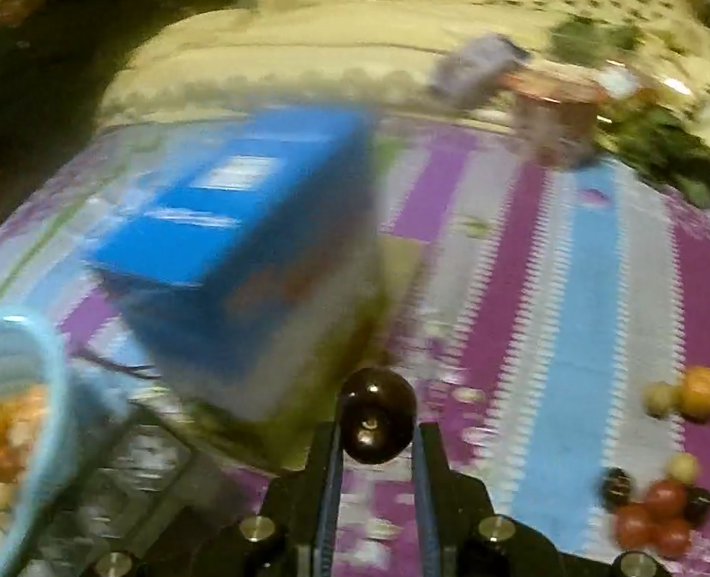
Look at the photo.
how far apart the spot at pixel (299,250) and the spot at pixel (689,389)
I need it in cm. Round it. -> 30 cm
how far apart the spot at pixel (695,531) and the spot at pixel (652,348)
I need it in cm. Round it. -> 16 cm
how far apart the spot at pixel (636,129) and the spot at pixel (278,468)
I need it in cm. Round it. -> 59 cm
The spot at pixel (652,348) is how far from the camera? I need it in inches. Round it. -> 13 in
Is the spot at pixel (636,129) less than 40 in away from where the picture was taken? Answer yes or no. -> yes
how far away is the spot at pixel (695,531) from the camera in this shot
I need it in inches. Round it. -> 9 in
